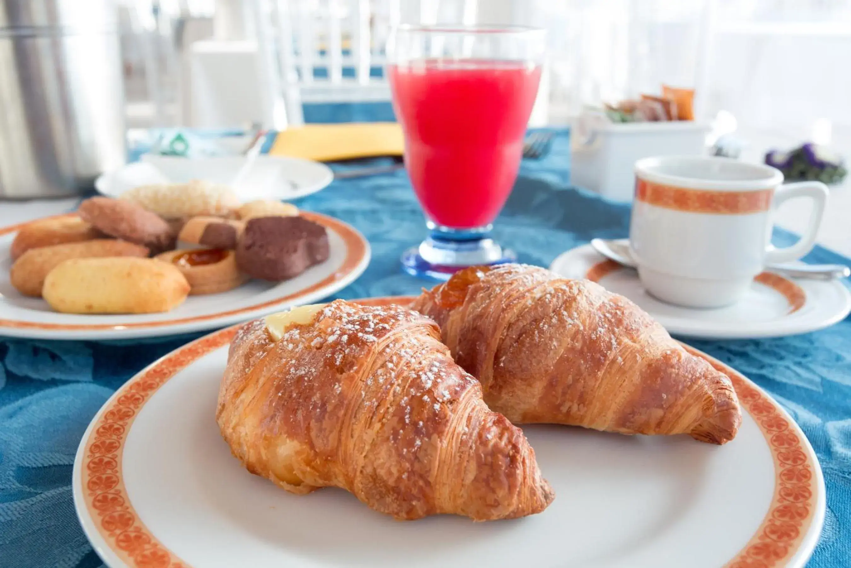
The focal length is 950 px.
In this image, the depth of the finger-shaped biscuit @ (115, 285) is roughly 44.9 cm.
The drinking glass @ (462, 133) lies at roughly 53.3 cm from the camera.
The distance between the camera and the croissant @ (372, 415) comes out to 32.9 cm.
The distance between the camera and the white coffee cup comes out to 45.6 cm.
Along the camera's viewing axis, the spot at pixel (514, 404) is 36.2 cm out.
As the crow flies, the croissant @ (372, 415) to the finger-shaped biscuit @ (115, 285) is 18.1 cm.
